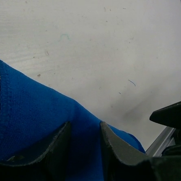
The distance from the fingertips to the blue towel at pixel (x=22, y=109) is 62 mm.
